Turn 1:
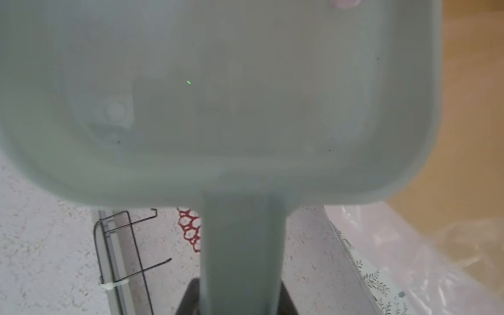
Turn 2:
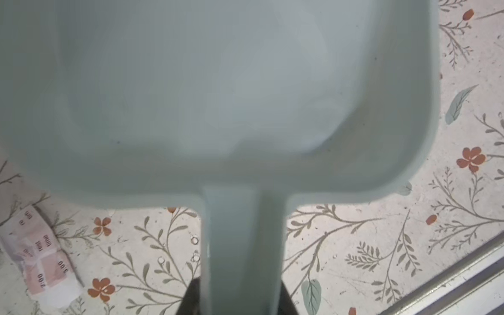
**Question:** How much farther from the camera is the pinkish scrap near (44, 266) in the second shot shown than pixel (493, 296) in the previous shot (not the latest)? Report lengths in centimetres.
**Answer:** 12.1 centimetres.

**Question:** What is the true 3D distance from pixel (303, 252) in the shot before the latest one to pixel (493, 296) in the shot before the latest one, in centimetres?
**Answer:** 51.4 centimetres.

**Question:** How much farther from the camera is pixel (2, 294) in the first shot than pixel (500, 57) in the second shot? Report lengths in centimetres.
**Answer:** 18.0 centimetres.

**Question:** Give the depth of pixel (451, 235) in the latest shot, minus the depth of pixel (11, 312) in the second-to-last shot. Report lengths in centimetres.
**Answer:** -15.6 centimetres.

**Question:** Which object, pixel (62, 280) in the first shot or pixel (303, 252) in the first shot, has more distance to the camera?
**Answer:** Pixel (303, 252) in the first shot.

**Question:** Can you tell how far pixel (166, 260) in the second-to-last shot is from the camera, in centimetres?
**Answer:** 47.1 centimetres.

